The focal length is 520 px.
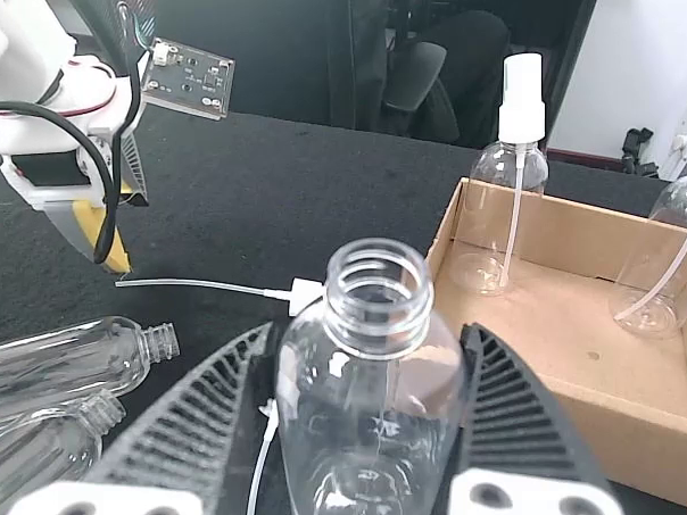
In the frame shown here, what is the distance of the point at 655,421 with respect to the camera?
21.8 centimetres

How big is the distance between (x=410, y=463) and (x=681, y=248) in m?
0.263

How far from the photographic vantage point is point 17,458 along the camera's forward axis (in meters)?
0.238

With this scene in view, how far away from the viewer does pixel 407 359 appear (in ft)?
0.339

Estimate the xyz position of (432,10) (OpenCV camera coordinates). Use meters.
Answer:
(0.210, -0.581, 1.214)

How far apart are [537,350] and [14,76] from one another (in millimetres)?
304

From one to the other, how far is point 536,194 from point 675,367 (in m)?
0.128

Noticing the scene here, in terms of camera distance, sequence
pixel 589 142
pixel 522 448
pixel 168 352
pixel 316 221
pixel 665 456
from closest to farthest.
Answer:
pixel 522 448
pixel 665 456
pixel 168 352
pixel 316 221
pixel 589 142

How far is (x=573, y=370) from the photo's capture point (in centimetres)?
30.1

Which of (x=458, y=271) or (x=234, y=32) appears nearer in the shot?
(x=458, y=271)

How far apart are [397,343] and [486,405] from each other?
0.065 ft

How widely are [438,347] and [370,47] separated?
693 millimetres

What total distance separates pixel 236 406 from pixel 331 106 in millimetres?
714

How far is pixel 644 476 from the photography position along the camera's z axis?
245 millimetres

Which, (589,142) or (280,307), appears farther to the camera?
(589,142)

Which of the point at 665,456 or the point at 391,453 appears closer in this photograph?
the point at 391,453

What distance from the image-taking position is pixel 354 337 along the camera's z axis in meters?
0.100

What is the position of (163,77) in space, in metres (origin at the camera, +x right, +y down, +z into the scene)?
(-0.081, -0.081, 0.230)

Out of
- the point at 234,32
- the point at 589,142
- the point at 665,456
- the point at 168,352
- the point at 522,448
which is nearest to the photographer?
the point at 522,448

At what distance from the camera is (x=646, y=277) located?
0.327m

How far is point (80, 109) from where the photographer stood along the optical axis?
0.237m

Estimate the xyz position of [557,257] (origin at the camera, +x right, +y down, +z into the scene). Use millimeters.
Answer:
(147, 0, 360)

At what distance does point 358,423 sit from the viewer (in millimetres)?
103
